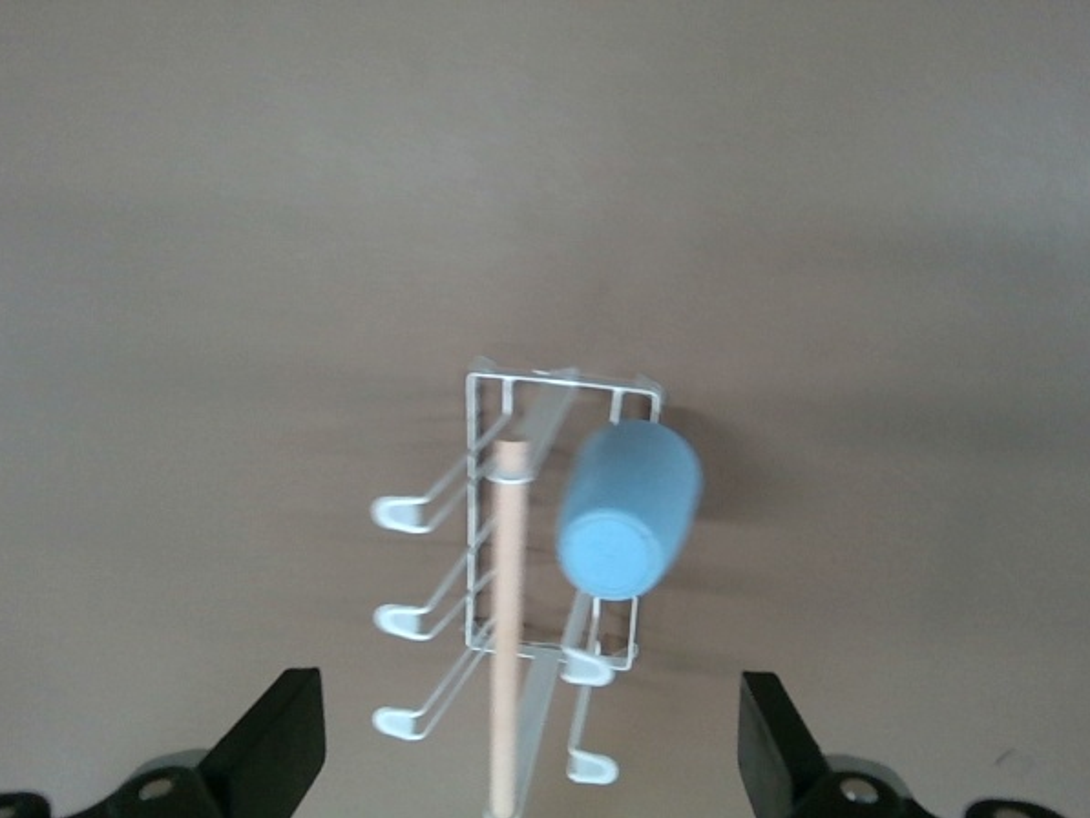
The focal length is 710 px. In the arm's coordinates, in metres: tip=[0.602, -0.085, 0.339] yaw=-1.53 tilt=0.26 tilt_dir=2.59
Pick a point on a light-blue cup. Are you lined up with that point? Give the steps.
Light-blue cup: pixel (636, 482)
Going straight down, the gripper lands at: (631, 389)
Error right in the image ≈ 0.011 m
Error up in the image ≈ -0.020 m
Image right, in the arm's axes = (cos(yaw), sin(yaw)) = (cos(-1.53), sin(-1.53)) = (0.041, -0.999)
Image up, in the arm's axes = (-sin(yaw), cos(yaw)) = (0.999, 0.041)
Move = error right × image right + error up × image up = 0.011 × (0.041, -0.999) + (-0.020) × (0.999, 0.041) = (-0.020, -0.012) m
New position = tip + move = (0.602, -0.085) + (-0.020, -0.012) = (0.582, -0.097) m
Distance to move = √((-0.020)² + (-0.012)²) = 0.023 m
Lined up (within 0.02 m)? 0.023 ≥ 0.02, so no
